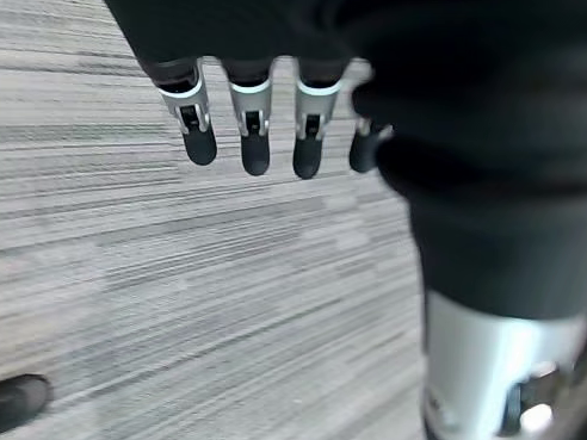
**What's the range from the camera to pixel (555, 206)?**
Pixel (555, 206) sits about 5.9 centimetres away.

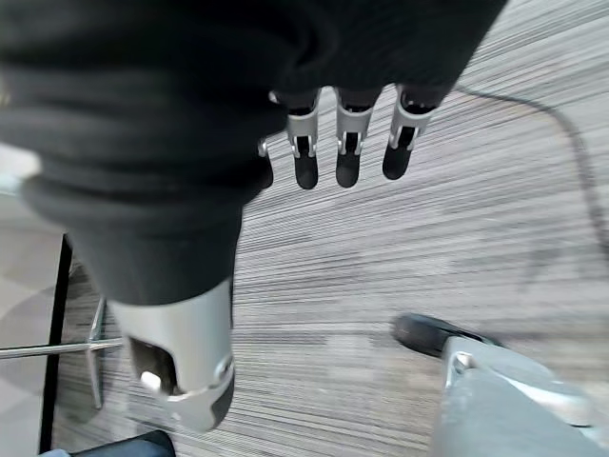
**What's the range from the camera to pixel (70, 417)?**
Pixel (70, 417) sits about 122.9 centimetres away.

